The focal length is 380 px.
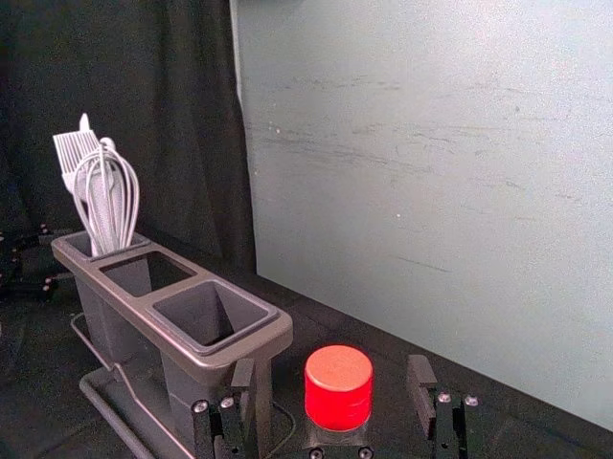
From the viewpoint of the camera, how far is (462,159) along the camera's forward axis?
63.4 cm

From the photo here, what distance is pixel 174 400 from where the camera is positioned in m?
0.242

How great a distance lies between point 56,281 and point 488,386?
460 millimetres

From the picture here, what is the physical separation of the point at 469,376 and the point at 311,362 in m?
0.300

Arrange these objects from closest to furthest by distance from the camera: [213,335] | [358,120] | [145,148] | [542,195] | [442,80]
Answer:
[213,335] → [542,195] → [442,80] → [358,120] → [145,148]

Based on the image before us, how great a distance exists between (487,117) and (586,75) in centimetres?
13.1

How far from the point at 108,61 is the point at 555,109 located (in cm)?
81.1

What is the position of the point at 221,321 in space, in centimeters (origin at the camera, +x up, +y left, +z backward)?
(-6.2, 5.7, -25.7)

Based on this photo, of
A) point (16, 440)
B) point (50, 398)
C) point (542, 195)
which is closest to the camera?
point (16, 440)

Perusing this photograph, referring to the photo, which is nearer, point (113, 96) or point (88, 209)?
point (88, 209)

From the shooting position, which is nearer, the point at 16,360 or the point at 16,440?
the point at 16,440

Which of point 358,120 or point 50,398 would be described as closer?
point 50,398

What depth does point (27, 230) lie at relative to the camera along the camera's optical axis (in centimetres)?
43.6

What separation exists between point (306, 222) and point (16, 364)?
0.618 m

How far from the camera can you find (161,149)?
892mm

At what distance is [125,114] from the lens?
81.4cm

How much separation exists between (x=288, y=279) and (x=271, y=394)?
0.797 metres

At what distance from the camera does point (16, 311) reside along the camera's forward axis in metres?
0.485

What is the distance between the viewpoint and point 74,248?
0.297 meters

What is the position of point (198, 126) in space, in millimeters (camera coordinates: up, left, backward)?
(251, 258, -908)

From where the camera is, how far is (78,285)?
12.73 inches

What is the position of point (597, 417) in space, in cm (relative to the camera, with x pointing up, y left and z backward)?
(-30.8, -47.9, -61.6)

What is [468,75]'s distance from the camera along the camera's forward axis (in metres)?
0.590
